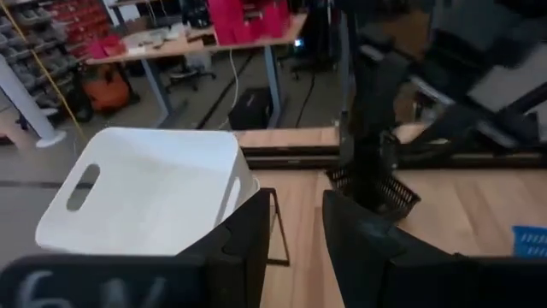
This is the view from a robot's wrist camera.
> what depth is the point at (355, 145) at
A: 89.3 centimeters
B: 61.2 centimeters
B: 61.2 centimeters
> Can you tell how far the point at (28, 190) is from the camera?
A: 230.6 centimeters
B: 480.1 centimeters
A: 230.6 centimeters
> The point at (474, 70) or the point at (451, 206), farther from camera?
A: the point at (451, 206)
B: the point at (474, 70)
A: the point at (451, 206)
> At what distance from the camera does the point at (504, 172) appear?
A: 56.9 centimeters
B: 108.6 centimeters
A: 56.9 centimeters
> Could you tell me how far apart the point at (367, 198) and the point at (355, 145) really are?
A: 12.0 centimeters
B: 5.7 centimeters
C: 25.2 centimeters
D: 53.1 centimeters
A: 12.0 centimeters
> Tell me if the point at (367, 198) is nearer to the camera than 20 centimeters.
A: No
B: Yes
A: No
